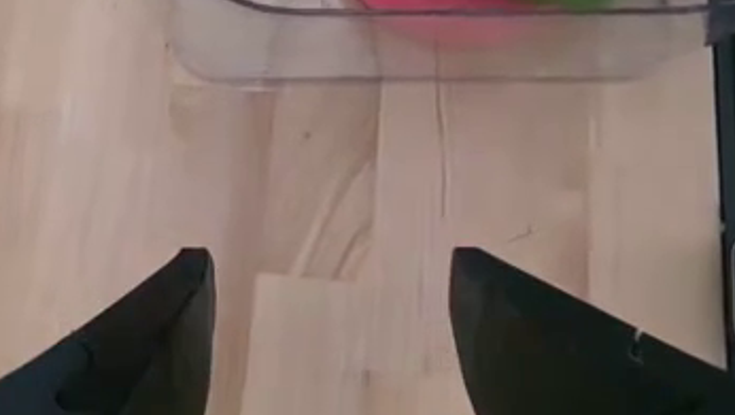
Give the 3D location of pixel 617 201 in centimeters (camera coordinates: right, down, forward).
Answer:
(10.7, -0.3, 31.6)

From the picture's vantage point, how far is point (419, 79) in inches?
12.32

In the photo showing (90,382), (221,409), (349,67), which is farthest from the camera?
(349,67)

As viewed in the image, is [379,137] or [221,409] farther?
[379,137]

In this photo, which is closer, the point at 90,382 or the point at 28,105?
the point at 90,382

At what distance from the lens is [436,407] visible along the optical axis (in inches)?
11.38

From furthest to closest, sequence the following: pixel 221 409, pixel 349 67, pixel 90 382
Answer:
pixel 349 67 > pixel 221 409 > pixel 90 382

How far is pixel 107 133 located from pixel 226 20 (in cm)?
7.4

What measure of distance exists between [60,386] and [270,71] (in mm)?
255

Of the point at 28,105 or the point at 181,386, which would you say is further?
the point at 28,105

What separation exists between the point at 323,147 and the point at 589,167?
11.7 centimetres

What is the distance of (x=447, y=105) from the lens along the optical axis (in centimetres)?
31.2

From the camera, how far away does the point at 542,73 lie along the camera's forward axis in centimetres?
31.7

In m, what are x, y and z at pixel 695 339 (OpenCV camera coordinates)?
(0.135, 0.054, 0.309)

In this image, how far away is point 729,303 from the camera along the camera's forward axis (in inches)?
12.04

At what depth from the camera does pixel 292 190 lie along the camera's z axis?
0.970ft

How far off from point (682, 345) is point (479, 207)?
0.10 metres

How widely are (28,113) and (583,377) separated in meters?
0.28

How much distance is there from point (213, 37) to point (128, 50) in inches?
1.56

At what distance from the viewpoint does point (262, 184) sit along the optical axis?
295 millimetres

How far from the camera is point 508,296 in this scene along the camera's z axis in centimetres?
9.1

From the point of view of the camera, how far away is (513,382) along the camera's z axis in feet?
0.29

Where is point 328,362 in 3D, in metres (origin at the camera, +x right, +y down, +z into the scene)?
(-0.017, 0.063, 0.286)
